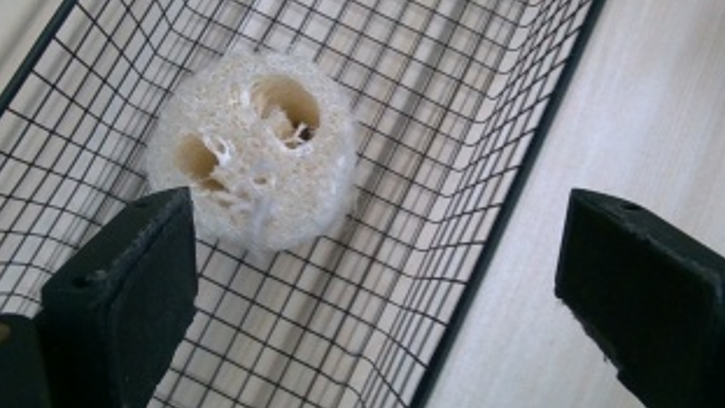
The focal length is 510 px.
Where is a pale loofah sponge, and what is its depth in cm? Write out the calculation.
Position in the image: (252, 138)
Edge pixels: (152, 137), (355, 164)
Span in pixels = sqrt((355 - 152)^2 + (164 - 137)^2) = 205 px
Real span: about 6.0 cm
Depth = focal length * real span / span in pixels = 510 * 6.0 / 205 = 14.9 cm
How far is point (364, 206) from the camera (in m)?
0.225
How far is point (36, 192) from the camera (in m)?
0.215
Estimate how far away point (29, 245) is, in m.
0.212
